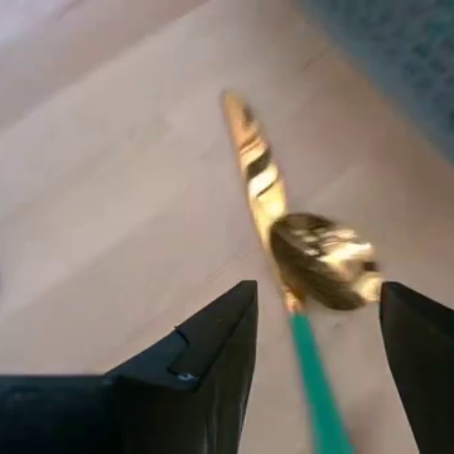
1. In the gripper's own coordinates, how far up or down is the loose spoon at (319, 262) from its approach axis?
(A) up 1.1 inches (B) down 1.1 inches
(B) down 1.1 inches
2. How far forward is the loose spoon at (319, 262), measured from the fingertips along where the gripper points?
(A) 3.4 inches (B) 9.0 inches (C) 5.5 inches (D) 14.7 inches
(A) 3.4 inches
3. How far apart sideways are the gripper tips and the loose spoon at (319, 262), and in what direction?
right 0.5 inches
